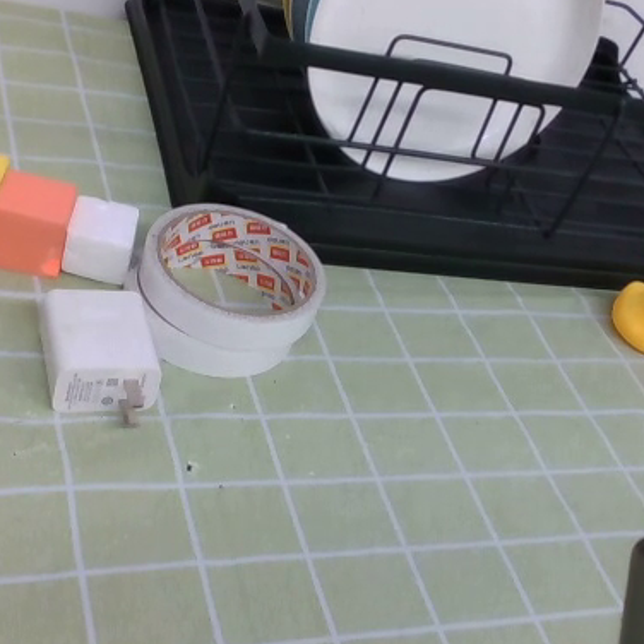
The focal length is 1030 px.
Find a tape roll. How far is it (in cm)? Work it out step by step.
Pixel: (233, 242)
Opposite edges: (145, 247), (317, 309)
Span in the image = √((317 − 145)² + (309 − 247)²) = 183 px
True span ≈ 9.0 cm
Distance = focal length × true span ÷ span in the image = 1030 × 9.0 ÷ 183 = 50.7 cm
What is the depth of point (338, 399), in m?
0.520
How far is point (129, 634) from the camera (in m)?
0.389
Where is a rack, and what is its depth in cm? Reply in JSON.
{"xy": [610, 201], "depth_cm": 71.4}
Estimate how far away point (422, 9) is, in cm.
64.8
